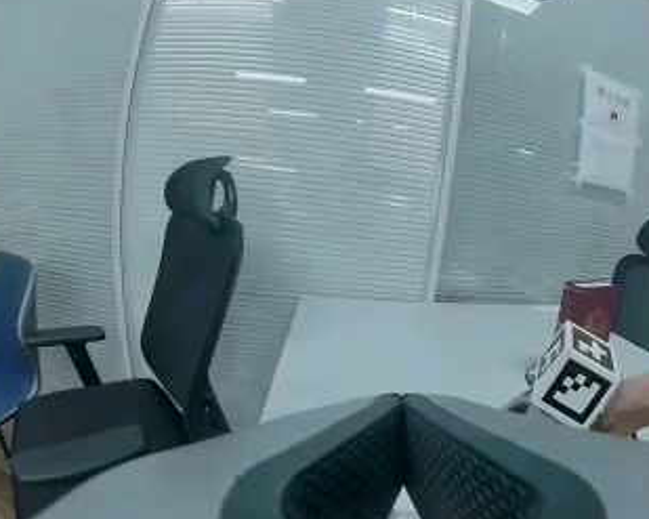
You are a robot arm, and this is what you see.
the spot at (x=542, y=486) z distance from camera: 5.1 centimetres
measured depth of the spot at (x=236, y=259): 63.6 centimetres
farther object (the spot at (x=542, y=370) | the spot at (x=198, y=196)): The spot at (x=198, y=196)
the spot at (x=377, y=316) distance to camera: 89.9 centimetres
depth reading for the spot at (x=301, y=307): 93.1 centimetres
